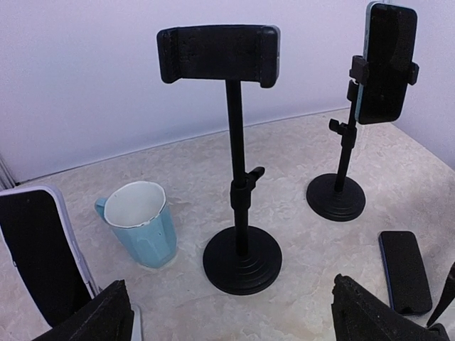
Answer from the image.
If this photo were flipped vertically, which side would the mug be on, right or left?
(A) right
(B) left

B

If the camera wanted to lean toward the mug, which way would it lean, right or left?
(A) left
(B) right

A

